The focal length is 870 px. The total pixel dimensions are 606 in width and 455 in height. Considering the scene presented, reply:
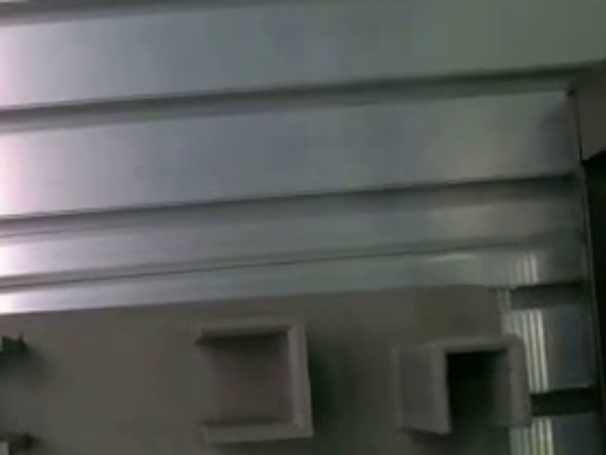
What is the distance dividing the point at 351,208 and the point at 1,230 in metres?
0.127

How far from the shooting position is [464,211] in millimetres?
334

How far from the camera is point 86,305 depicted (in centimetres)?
30.4

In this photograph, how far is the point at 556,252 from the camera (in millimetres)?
337

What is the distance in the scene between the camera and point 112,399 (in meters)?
0.293

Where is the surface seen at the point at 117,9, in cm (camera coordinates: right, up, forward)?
(-6.8, 7.9, 32.3)

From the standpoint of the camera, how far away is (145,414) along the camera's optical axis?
11.58 inches

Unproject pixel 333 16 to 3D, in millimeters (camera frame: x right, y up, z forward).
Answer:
(10, 76, 336)

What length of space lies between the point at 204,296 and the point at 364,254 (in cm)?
6.0

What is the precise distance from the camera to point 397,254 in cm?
32.7

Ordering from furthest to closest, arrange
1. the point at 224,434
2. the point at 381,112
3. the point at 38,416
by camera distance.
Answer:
1. the point at 381,112
2. the point at 38,416
3. the point at 224,434

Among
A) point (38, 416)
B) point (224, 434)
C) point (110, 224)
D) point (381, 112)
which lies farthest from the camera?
point (381, 112)

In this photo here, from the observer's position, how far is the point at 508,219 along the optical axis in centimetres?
33.6

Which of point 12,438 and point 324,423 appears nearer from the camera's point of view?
point 12,438

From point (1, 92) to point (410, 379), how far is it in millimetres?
177

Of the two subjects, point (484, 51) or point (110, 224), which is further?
point (484, 51)

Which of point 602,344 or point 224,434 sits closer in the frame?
point 224,434

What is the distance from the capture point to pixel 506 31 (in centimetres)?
34.6

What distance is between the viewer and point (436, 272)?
1.076 feet

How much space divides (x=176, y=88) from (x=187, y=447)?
129mm

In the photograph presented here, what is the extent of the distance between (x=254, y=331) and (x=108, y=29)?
129 mm

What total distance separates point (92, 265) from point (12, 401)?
2.22 inches

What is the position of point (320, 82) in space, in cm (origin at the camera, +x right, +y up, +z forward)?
(0.5, 5.2, 33.1)
